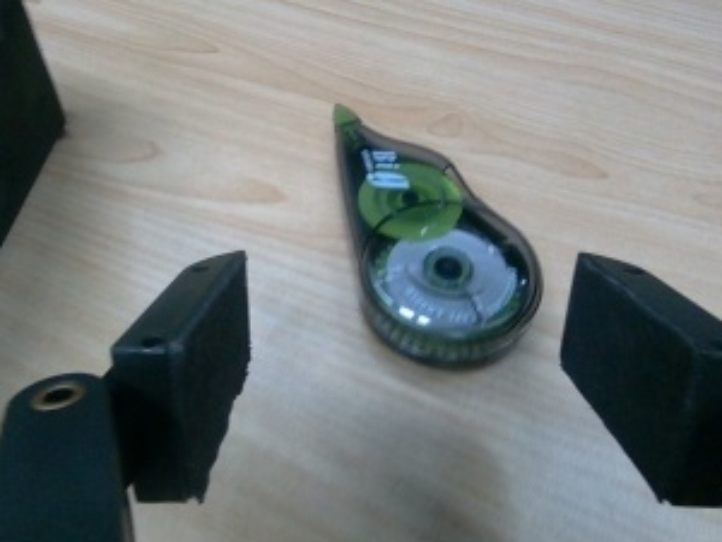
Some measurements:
How far from the camera would you say pixel [138, 215] is? I need it in cm. Digits only. -> 16.6
Say whether the correction tape dispenser at [431, 254] sits closer to the lens than pixel [359, 80] does. (Y/N) -> Y
closest to cam between pixel [87, 215] and pixel [470, 531]? -> pixel [470, 531]
Pixel [20, 232] — depth? I need it in cm. Digits only. -> 16.1
Can you estimate how far pixel [636, 230] is from the correction tape dispenser at [431, 254]? I need it in cm. Digits only. -> 7.4
